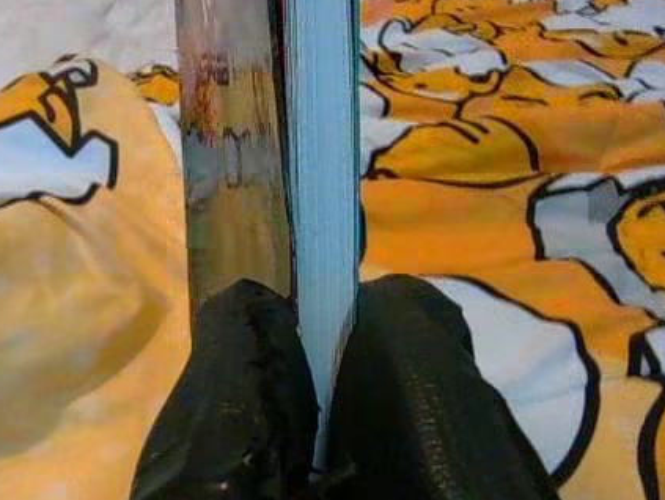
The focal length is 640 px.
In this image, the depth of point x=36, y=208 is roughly 12.2 in.
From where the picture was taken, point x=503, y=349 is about 12.3 in away.
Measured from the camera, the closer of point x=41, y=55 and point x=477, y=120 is point x=477, y=120.
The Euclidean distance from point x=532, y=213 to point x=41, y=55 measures 24.2 in.
